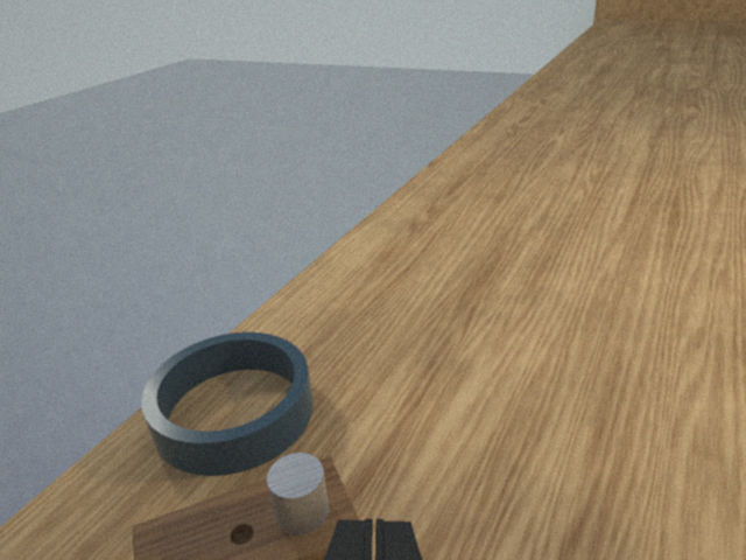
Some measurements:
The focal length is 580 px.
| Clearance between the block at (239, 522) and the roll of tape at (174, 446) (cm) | 6 |
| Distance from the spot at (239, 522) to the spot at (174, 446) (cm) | 11 |
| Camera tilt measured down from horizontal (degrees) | 31 |
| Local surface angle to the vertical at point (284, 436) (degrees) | 0 |
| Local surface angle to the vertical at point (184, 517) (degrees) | 90 |
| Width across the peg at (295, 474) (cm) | 2 |
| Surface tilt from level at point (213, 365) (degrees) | 90 |
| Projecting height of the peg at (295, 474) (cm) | 2 |
